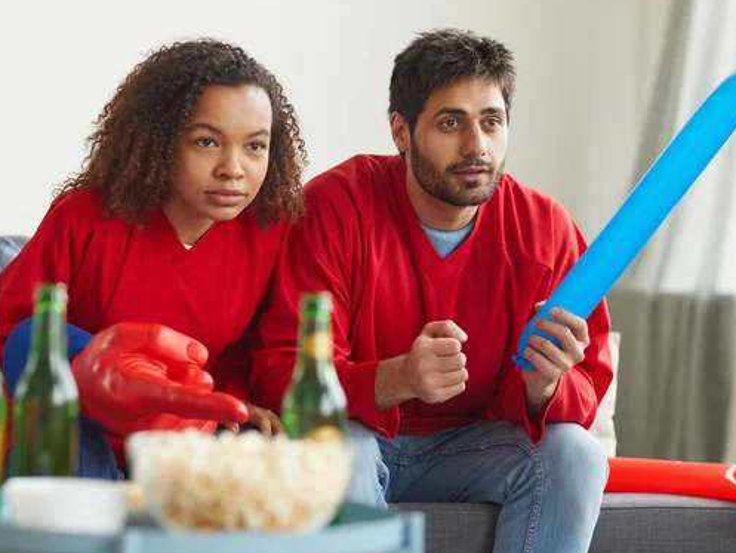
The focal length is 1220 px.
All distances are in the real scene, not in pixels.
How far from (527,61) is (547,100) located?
13 cm

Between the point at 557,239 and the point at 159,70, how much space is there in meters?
0.74

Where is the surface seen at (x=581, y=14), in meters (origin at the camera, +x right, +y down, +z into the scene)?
(0.63, -0.78, 3.62)

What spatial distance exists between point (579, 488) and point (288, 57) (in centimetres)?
172

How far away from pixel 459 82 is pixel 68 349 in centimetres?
83

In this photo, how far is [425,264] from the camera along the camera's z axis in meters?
2.04

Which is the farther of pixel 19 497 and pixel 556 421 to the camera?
pixel 556 421

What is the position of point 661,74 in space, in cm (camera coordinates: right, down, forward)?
(82, -56, 340)

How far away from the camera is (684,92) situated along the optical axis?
3.32 meters

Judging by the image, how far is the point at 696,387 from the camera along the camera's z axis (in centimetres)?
321

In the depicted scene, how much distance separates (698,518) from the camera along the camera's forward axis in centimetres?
208

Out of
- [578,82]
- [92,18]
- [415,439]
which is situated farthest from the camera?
[578,82]

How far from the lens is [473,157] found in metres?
2.03

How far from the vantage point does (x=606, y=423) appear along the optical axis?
2.65m

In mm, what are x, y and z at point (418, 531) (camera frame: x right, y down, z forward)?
(45, 227, 1088)

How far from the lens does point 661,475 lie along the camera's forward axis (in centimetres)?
217

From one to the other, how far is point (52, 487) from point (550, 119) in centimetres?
277

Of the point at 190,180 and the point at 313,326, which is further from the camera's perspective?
the point at 190,180

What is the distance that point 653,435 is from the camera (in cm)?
334

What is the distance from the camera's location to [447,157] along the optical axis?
205 cm

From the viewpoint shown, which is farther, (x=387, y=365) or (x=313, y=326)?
(x=387, y=365)

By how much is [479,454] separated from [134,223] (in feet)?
2.14

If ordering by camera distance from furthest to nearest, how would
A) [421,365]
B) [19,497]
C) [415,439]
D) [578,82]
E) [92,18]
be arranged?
[578,82] > [92,18] > [415,439] > [421,365] > [19,497]
